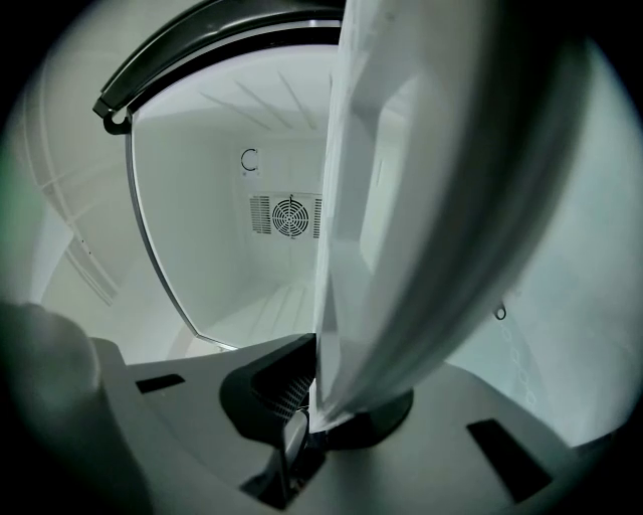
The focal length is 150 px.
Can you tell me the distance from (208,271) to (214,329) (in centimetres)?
11.9

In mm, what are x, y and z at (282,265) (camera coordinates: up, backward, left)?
(-19, -386, 101)

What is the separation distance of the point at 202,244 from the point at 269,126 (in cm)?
23.3

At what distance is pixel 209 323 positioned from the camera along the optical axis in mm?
257

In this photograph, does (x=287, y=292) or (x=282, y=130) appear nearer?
(x=282, y=130)

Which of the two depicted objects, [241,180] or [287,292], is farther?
[287,292]

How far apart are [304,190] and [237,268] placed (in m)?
0.240

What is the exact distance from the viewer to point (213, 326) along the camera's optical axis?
25.8cm

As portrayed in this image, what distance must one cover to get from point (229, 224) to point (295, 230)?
0.483 feet

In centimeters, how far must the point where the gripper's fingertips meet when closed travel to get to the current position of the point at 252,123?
28.2

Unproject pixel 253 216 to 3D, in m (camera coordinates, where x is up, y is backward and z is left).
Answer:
(0.095, -0.328, 0.157)

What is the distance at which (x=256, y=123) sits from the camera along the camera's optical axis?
174 mm

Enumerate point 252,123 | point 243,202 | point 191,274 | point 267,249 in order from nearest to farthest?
point 252,123 → point 191,274 → point 243,202 → point 267,249

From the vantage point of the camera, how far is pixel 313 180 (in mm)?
279

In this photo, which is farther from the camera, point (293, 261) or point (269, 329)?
point (293, 261)

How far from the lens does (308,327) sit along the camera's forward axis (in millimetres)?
284

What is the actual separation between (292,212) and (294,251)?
96 millimetres

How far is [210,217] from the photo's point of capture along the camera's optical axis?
0.240 metres

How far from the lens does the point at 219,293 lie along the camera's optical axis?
0.936 feet

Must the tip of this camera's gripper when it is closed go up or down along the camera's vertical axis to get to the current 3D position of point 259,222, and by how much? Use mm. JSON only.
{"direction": "up", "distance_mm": 135}

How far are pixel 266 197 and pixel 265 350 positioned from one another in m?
0.306

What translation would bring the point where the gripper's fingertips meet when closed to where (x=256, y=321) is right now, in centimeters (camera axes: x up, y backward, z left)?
(-7.8, -18.0, 12.7)

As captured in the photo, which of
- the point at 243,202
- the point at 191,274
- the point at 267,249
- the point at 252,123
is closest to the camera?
the point at 252,123

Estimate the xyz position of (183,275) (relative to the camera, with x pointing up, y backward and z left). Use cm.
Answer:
(-2.8, -19.9, 22.8)

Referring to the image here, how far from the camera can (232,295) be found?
1.058 ft

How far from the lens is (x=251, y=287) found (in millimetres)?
373
